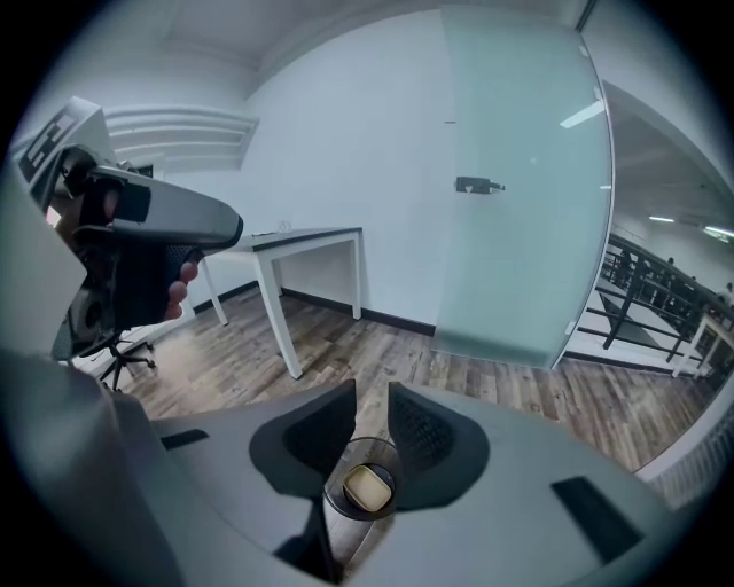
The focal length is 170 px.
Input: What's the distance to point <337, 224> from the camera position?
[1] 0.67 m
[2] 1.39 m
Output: [2] 1.39 m
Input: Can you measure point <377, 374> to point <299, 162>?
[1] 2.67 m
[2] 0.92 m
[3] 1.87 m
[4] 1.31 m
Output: [3] 1.87 m
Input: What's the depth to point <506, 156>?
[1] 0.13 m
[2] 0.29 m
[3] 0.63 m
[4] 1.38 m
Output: [3] 0.63 m
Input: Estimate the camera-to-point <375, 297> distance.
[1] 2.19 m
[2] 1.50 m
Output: [2] 1.50 m
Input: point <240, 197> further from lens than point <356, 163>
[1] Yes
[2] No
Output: [1] Yes
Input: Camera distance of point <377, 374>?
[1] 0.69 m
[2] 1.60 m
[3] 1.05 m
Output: [3] 1.05 m
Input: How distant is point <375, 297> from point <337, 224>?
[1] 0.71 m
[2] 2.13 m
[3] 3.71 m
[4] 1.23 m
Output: [1] 0.71 m
